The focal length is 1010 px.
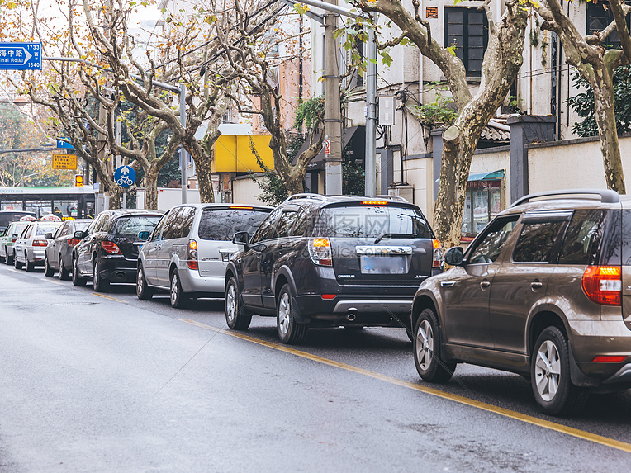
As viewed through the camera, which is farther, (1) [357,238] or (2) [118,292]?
(2) [118,292]

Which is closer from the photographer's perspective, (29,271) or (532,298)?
(532,298)

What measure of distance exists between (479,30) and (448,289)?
2134 cm

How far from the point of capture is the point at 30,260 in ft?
103

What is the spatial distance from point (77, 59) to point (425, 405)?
23518 millimetres

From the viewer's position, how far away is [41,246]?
3113cm

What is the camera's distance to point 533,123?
848 inches

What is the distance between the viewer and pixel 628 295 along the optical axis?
697 centimetres

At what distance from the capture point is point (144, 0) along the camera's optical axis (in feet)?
86.1

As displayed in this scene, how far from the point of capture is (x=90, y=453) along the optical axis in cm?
633

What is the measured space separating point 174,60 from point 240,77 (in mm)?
4105

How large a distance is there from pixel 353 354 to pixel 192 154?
19369 mm

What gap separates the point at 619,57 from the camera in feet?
52.3

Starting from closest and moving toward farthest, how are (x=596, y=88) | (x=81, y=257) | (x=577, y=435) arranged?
(x=577, y=435) < (x=596, y=88) < (x=81, y=257)

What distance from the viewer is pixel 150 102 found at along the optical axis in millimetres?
29652

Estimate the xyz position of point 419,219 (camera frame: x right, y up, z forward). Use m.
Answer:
(1.24, 0.20, 11.98)

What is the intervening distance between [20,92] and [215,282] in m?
20.8

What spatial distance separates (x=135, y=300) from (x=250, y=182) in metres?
21.4

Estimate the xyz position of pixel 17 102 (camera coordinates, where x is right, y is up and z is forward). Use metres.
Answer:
(-10.81, 4.86, 36.55)

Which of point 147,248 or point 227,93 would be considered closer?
point 147,248

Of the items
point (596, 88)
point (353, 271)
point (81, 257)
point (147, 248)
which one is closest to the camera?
point (353, 271)

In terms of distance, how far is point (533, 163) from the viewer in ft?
69.7

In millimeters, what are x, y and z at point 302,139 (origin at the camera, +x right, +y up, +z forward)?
(-448, 3381, 35218)
